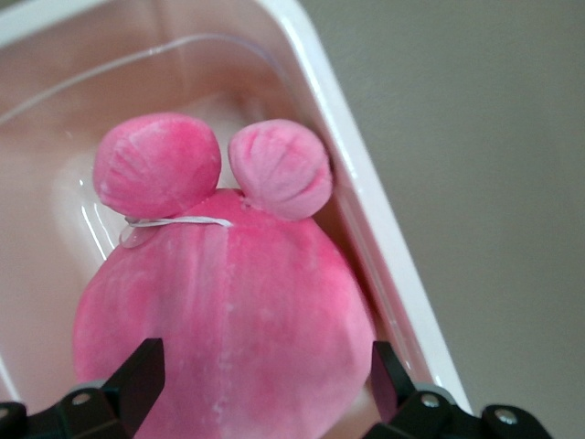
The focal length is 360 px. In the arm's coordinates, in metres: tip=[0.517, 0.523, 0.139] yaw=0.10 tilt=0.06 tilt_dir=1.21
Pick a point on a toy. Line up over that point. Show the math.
Toy: pixel (229, 303)
Spot straight below the gripper: (272, 341)
Error right in the picture ≈ -0.020 m
Error up in the picture ≈ 0.018 m
Picture right, in the arm's axes = (cos(yaw), sin(yaw)) = (cos(0.10), sin(0.10)) = (0.995, 0.100)
Picture up, in the arm's axes = (-sin(yaw), cos(yaw)) = (-0.100, 0.995)
Move = error right × picture right + error up × picture up = -0.020 × (0.995, 0.100) + 0.018 × (-0.100, 0.995) = (-0.022, 0.016) m
New position = tip + move = (0.517, 0.523) + (-0.022, 0.016) = (0.495, 0.539) m
Distance to move = √((-0.022)² + 0.016²) = 0.027 m
Already lined up (within 0.02 m)? 0.027 ≥ 0.02, so no
